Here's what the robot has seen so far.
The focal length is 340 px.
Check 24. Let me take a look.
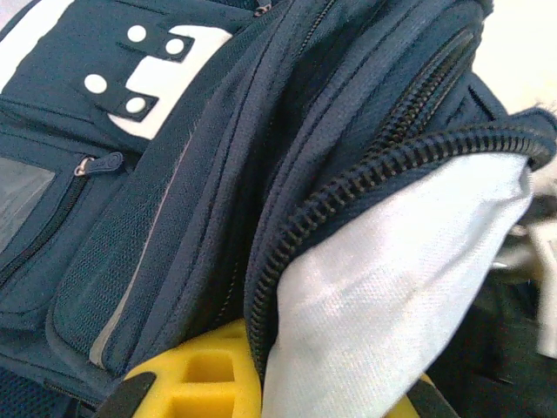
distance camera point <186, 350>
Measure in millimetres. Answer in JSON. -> {"value_mm": 72}
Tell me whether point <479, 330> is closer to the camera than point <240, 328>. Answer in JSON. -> {"value": false}
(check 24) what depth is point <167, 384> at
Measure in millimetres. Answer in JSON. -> {"value_mm": 60}
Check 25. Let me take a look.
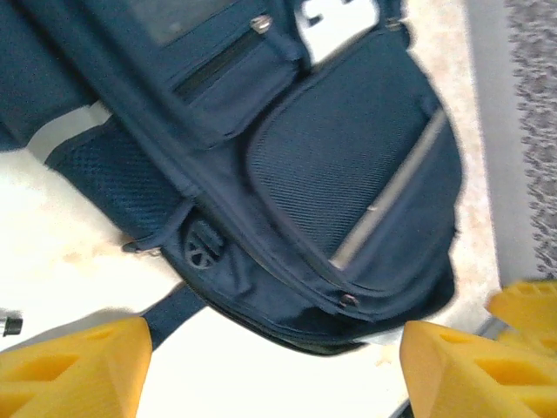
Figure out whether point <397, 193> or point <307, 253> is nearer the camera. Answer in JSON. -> {"value": "point <307, 253>"}
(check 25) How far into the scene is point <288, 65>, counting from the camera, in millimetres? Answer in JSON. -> {"value_mm": 240}
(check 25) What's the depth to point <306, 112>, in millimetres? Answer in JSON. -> {"value_mm": 246}
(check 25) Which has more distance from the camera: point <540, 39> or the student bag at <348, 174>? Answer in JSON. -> {"value": "point <540, 39>"}
